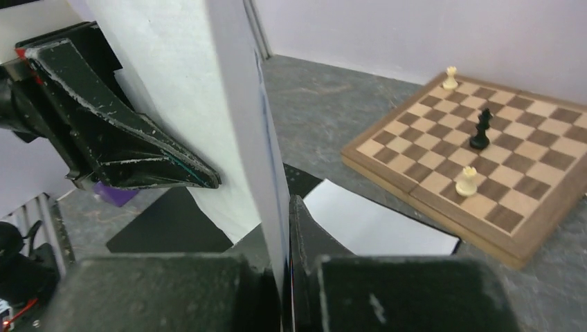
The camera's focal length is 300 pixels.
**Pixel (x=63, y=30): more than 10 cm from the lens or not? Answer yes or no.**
Yes

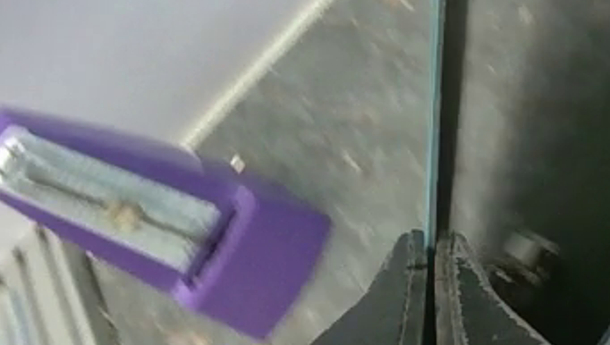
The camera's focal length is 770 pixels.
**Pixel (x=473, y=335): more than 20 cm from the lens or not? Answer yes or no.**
No

